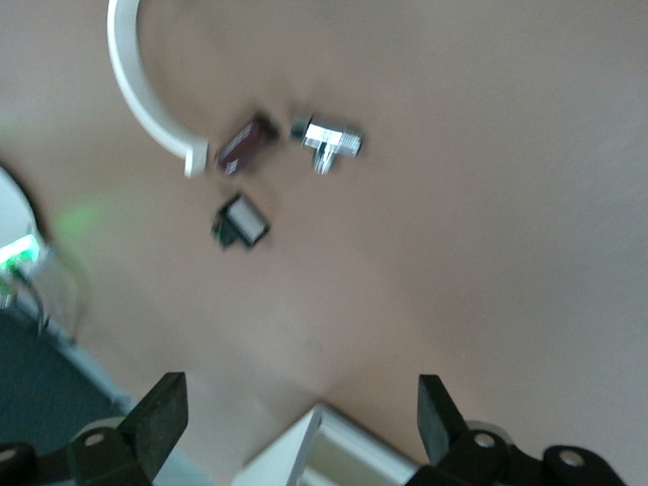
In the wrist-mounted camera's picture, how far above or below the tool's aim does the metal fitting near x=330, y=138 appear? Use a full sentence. The gripper's vertical error to the metal fitting near x=330, y=138, expressed in its own frame, is 5 in up.
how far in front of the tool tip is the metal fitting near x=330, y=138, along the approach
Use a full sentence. For the fingertips to be even with the metal fitting near x=330, y=138, the arm must advance 6 in.
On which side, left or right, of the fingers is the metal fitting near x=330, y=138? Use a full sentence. With respect to the fingers, the metal fitting near x=330, y=138 is located on the right.
